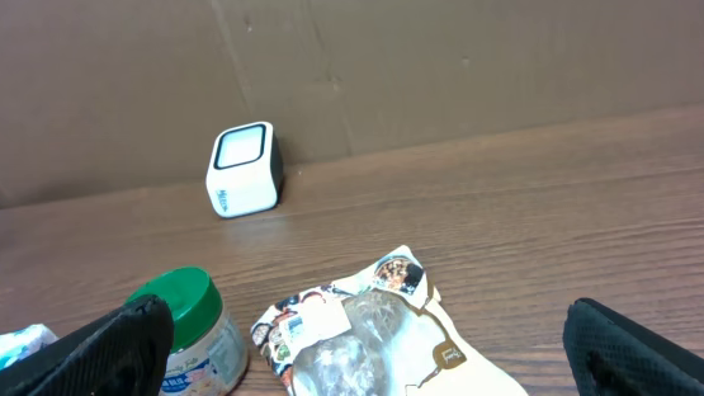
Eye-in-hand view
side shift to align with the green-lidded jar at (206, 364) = Left: 11.5 cm
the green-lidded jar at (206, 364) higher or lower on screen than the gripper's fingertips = Lower
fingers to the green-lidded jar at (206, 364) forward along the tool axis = 12.8 cm
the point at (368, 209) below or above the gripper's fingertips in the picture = Above
